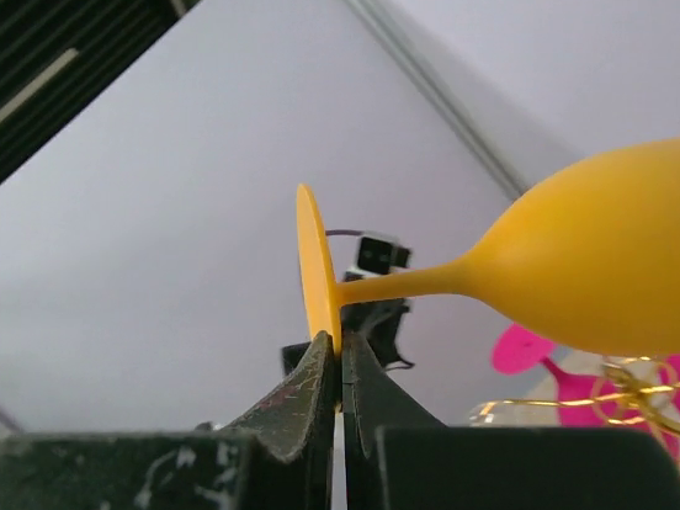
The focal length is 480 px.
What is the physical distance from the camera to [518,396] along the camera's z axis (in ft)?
3.107

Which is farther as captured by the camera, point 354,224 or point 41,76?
point 41,76

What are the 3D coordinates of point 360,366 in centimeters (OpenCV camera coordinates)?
(0.5, 2.6, 11.0)

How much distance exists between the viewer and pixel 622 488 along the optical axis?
0.100 ft

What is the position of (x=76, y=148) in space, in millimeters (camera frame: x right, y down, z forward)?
(-451, -183, 845)

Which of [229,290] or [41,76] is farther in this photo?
[41,76]

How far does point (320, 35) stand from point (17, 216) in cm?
61.3

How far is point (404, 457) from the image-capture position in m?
0.033

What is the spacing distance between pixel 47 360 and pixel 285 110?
619mm

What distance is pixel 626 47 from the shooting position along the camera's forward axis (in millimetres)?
506

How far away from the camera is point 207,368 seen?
0.896 meters

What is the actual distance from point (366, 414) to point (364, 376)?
0.021 meters

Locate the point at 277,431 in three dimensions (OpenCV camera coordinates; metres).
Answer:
(-0.010, 0.028, 0.074)

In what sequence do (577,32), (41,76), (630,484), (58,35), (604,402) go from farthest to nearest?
(41,76) → (58,35) → (577,32) → (604,402) → (630,484)

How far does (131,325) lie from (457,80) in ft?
2.373

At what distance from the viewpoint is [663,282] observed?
0.427 feet

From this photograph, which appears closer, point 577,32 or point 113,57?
point 577,32

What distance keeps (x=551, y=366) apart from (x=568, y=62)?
39.0 centimetres

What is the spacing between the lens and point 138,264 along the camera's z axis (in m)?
0.870

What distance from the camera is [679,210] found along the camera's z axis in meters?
0.129

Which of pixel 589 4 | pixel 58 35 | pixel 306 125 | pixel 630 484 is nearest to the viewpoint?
pixel 630 484

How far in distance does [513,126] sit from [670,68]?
326 millimetres

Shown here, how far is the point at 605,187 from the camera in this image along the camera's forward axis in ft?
0.460
